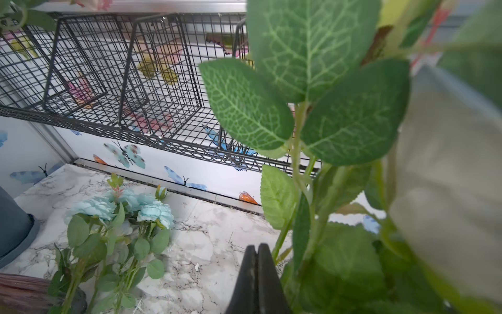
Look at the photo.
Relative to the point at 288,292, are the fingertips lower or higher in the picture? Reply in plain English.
In the picture, the fingertips appear higher than the point at 288,292.
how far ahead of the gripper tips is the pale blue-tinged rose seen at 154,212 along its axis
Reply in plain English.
The forward offset of the pale blue-tinged rose seen at 154,212 from the gripper's fingertips along the gripper's axis is 23.1cm.
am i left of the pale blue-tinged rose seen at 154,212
No
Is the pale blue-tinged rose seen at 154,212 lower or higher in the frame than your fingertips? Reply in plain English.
In the frame, the pale blue-tinged rose seen at 154,212 appears higher than the fingertips.
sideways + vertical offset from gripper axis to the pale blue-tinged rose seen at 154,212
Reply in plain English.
To line the gripper up with the pale blue-tinged rose seen at 154,212 in its own frame, it should move 21.9cm to the left and 18.9cm down.
